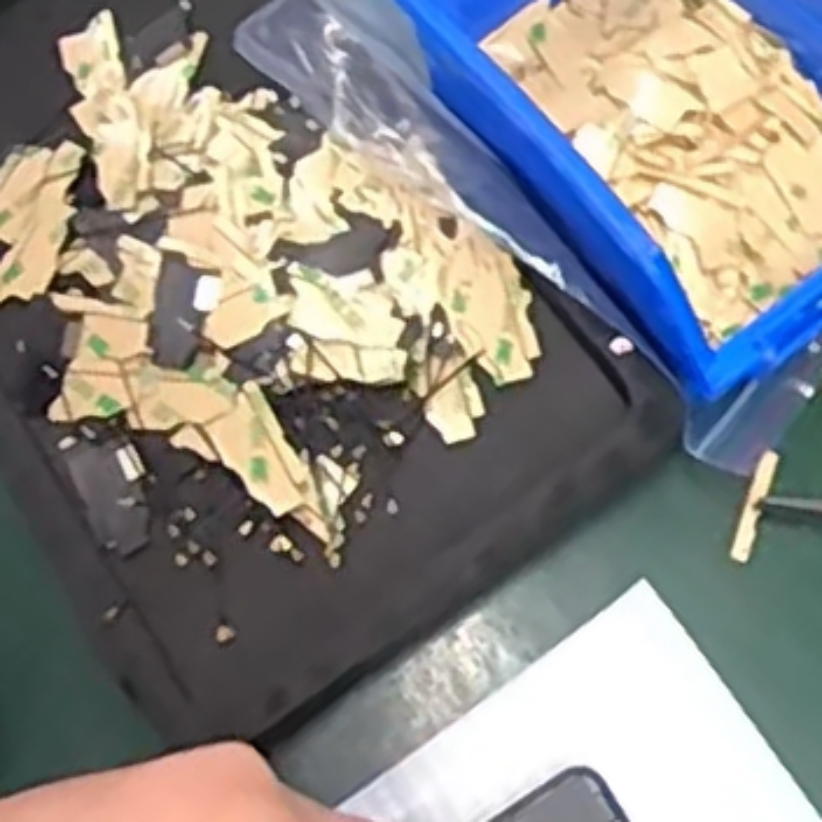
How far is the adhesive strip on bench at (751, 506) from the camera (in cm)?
35.6
